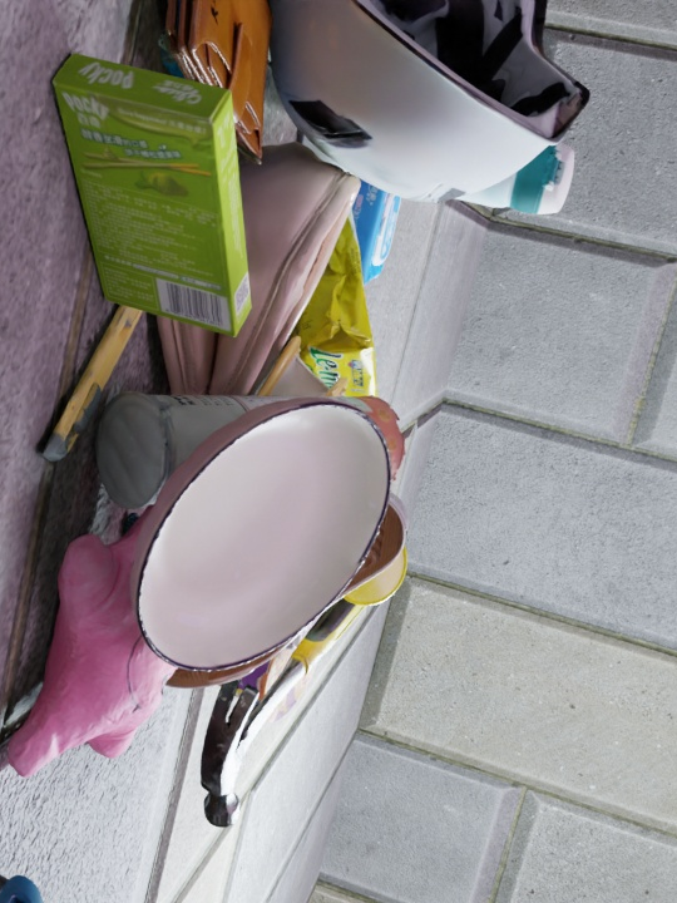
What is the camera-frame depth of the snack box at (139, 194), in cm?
59.6
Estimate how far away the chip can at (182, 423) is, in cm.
75.6
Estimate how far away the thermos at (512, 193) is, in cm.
96.1
